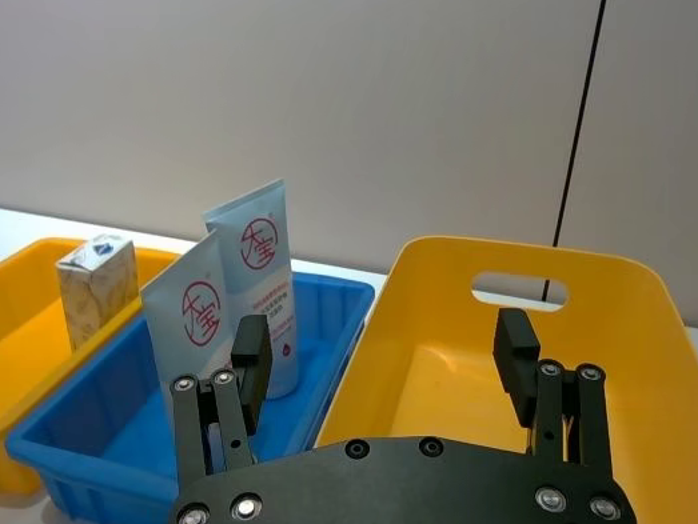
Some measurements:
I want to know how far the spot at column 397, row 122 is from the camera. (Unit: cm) 49.8 centimeters
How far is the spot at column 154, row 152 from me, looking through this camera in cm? 62.6 centimeters
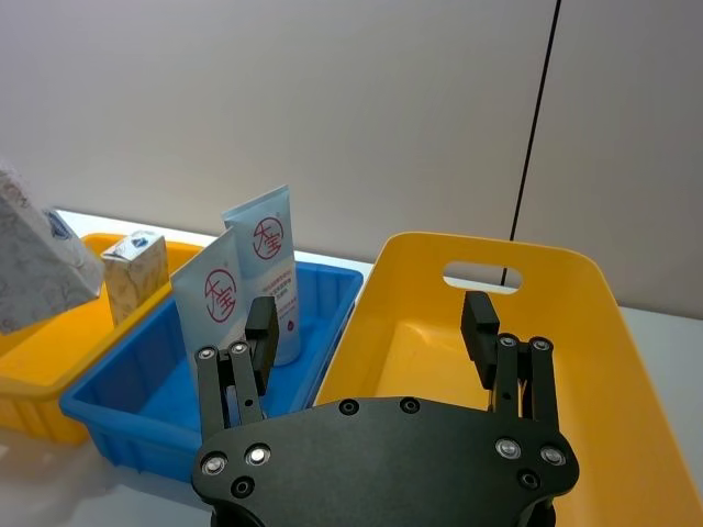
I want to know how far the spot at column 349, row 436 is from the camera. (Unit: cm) 11.1 centimeters
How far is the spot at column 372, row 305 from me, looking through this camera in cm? 39.7 centimeters
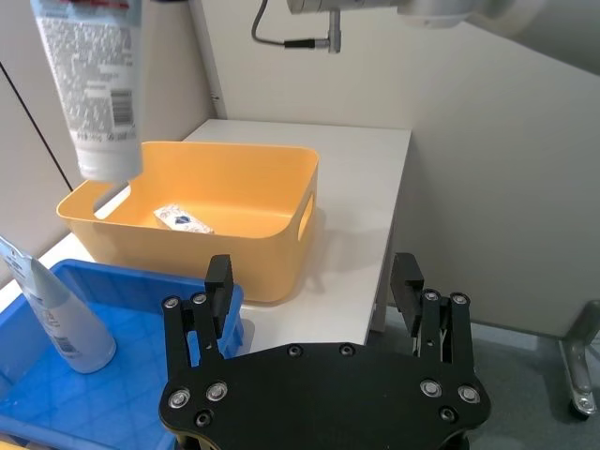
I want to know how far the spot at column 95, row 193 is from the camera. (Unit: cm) 49.2 centimeters
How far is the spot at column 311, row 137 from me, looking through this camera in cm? 81.6 centimeters
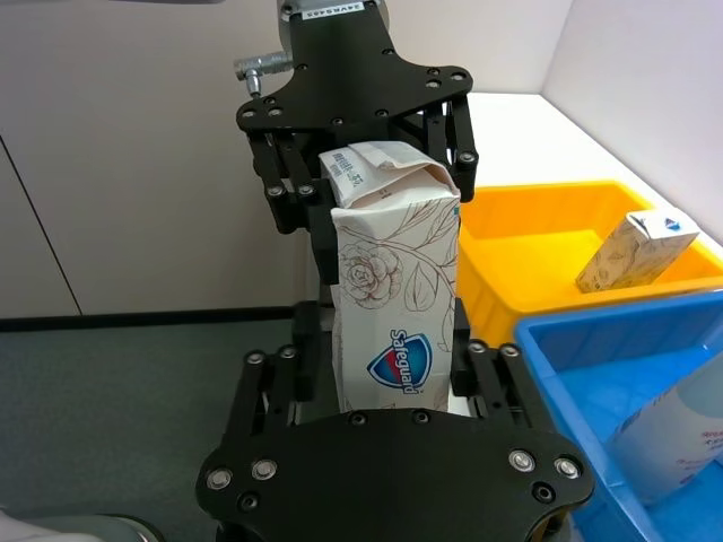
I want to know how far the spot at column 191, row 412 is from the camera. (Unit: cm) 101.1 centimeters
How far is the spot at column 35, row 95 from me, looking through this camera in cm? 78.9 centimeters
